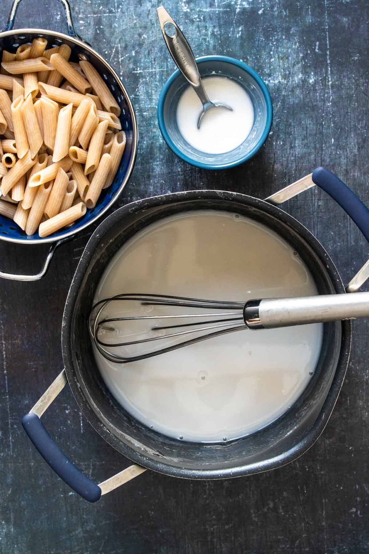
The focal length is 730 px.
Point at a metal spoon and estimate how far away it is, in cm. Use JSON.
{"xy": [186, 62], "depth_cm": 62.5}
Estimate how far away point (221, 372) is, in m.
0.681
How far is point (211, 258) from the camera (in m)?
0.678
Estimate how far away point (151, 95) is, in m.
0.685
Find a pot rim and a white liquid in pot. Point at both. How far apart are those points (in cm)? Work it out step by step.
Pot rim: at (141, 454), depth ≈ 62.2 cm
White liquid in pot: at (223, 362), depth ≈ 68.1 cm
Offset in the image plane ≈ 10.2 cm
Depth offset = 68.1 - 62.2 = 5.9 cm
Straight-line distance = √(offset in the image plane² + depth offset²) = √(10.2² + 5.9²) = 11.8 cm
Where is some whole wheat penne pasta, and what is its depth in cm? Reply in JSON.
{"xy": [31, 126], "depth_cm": 63.8}
